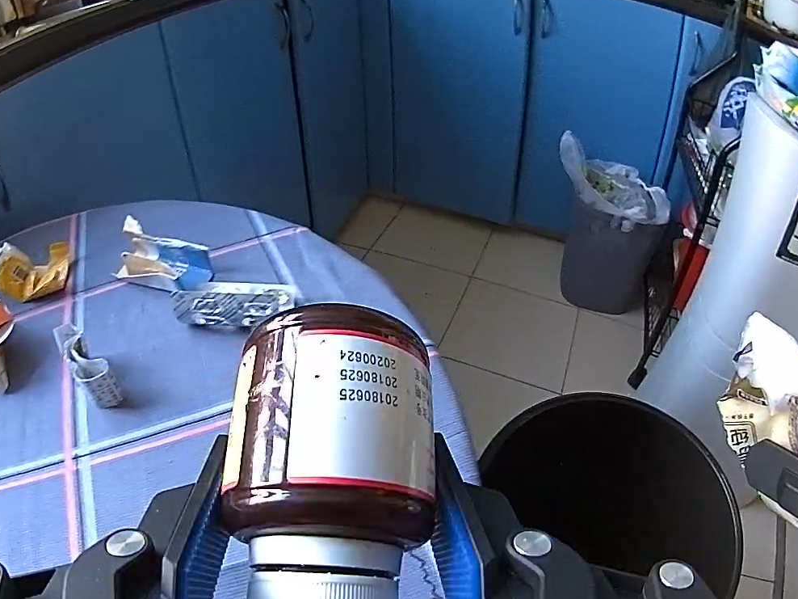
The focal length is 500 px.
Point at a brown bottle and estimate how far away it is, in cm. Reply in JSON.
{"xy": [328, 471], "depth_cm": 8.5}
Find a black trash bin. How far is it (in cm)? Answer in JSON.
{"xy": [602, 471], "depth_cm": 39.0}
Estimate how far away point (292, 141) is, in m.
1.085
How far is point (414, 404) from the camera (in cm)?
9.8
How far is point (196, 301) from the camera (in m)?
0.312
